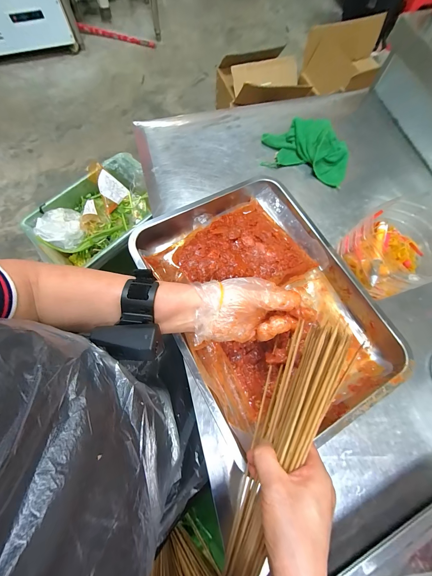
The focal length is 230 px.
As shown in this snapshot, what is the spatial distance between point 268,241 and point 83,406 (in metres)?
0.33

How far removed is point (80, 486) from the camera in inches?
5.95

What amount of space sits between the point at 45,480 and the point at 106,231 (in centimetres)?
68.8

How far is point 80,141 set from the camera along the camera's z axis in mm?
1407

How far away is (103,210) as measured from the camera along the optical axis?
0.76 meters

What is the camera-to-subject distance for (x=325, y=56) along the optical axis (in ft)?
4.14

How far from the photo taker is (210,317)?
0.25 metres

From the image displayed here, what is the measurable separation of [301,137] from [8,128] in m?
1.81

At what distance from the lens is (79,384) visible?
0.597 ft

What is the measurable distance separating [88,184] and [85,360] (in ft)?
2.37

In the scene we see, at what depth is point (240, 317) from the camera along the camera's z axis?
265mm

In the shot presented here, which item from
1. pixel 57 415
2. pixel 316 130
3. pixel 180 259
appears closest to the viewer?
pixel 57 415

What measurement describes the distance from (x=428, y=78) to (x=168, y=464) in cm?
83.6

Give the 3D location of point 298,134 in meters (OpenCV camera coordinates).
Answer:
(0.177, -0.330, 0.499)

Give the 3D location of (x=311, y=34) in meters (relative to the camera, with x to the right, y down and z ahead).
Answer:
(0.491, -1.308, 1.199)

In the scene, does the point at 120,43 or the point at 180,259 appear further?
the point at 120,43

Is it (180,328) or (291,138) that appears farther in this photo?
(291,138)

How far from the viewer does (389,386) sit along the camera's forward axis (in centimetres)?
31.6

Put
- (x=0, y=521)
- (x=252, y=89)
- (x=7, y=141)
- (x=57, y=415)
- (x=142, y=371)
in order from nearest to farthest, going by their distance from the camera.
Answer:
1. (x=0, y=521)
2. (x=57, y=415)
3. (x=142, y=371)
4. (x=252, y=89)
5. (x=7, y=141)

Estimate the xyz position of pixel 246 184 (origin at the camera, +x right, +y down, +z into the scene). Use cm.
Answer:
(5.5, -18.6, 41.7)

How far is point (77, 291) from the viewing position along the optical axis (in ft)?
0.81

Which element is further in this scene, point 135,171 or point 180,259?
point 135,171

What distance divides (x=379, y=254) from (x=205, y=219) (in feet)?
0.99
